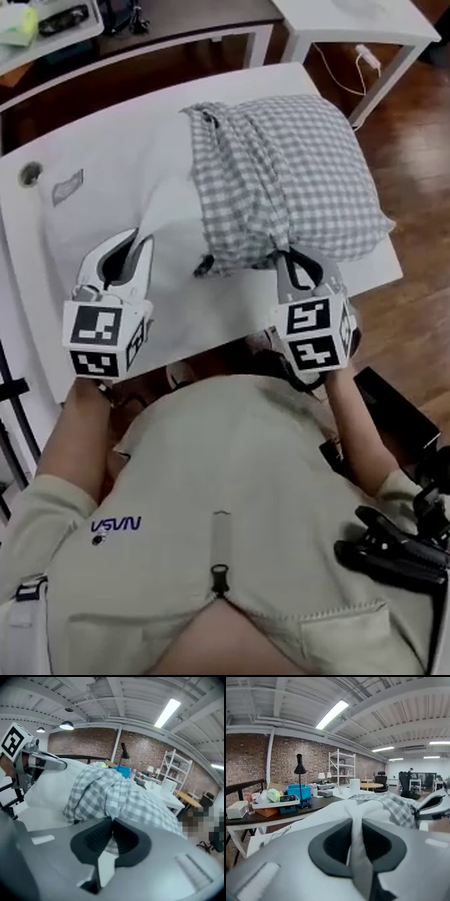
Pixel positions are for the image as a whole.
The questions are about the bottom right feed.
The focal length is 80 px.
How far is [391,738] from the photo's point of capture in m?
2.855

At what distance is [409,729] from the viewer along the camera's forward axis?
5.179 feet

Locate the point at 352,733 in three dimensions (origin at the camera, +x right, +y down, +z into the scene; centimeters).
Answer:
(54.8, -249.3, 294.0)

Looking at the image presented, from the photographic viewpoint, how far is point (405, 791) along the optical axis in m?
1.766

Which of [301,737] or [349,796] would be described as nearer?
[349,796]

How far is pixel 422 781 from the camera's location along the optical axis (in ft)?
11.756

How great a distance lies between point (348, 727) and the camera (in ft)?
8.248

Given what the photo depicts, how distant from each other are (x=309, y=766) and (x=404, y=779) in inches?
128.15

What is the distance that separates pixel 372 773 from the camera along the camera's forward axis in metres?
5.290

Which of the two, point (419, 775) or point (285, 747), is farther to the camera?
point (419, 775)

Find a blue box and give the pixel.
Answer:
(298, 792)

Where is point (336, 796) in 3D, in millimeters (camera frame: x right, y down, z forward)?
(-15, 102, 1107)

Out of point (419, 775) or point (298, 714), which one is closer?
point (298, 714)

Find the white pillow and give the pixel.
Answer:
[355, 804]

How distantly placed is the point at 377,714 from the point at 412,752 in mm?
3851

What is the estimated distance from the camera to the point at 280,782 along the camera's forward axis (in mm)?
2292

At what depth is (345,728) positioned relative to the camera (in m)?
2.633

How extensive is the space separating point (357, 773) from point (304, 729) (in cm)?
326.6

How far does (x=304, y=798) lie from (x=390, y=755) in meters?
6.244
